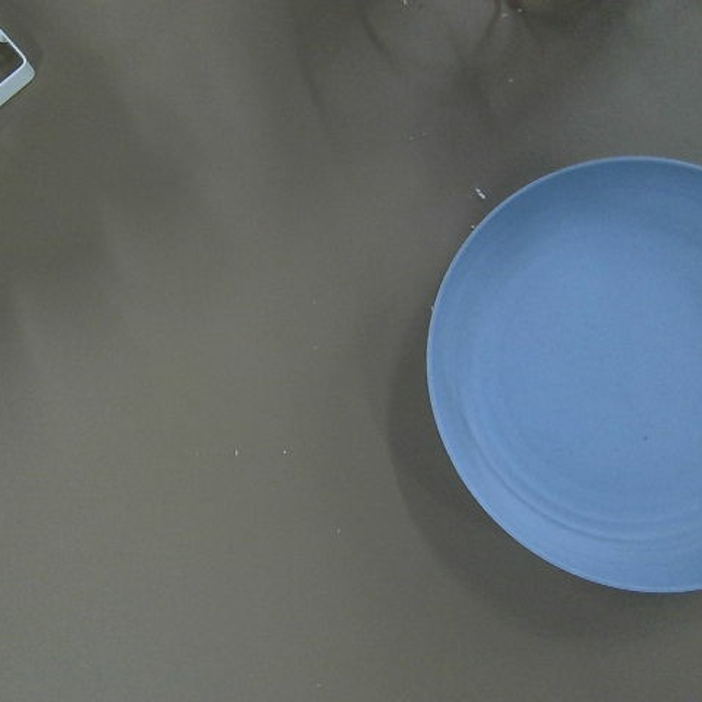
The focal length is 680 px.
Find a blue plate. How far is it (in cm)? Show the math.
Location: (595, 380)
Opposite edges: (576, 165), (576, 575)
Span in pixels = 575 - 165 = 410 px
Actual span ≈ 21.5 cm
Distance from the camera = focal length * actual span / span in pixels = 680 * 21.5 / 410 = 35.7 cm
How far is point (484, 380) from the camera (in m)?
0.376
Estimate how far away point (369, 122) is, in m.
0.400
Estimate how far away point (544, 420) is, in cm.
37.3
